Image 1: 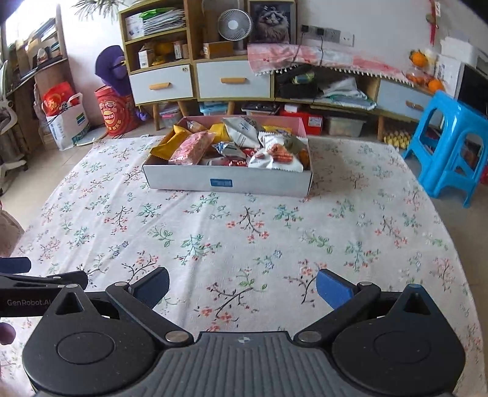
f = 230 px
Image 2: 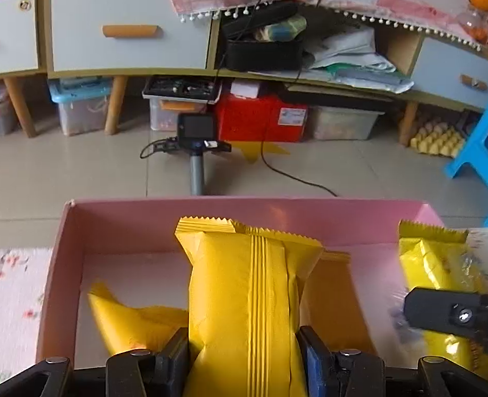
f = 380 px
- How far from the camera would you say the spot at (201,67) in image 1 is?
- In camera coordinates, the spot at (201,67) in image 1 has a depth of 0.925 m.
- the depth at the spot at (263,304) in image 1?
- The estimated depth of the spot at (263,304) in image 1 from the camera is 0.215 m.
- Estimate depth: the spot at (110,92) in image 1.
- Relative to the camera, the spot at (110,92) in image 1 sits at a depth of 1.068 m.
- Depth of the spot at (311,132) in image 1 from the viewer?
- The distance between the lens and the spot at (311,132) in image 1 is 1.119 m.
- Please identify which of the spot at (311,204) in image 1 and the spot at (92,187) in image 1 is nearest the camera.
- In the comparison between the spot at (311,204) in image 1 and the spot at (92,187) in image 1, the closer to the camera is the spot at (311,204) in image 1.
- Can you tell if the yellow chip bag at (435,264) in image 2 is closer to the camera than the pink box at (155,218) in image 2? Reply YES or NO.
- YES
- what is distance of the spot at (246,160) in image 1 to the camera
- The camera sees the spot at (246,160) in image 1 at a depth of 0.330 m.
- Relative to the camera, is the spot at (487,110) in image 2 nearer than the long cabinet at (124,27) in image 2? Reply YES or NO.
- NO
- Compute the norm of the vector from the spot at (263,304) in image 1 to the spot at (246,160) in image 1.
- The distance of the spot at (263,304) in image 1 from the spot at (246,160) in image 1 is about 0.207 m.
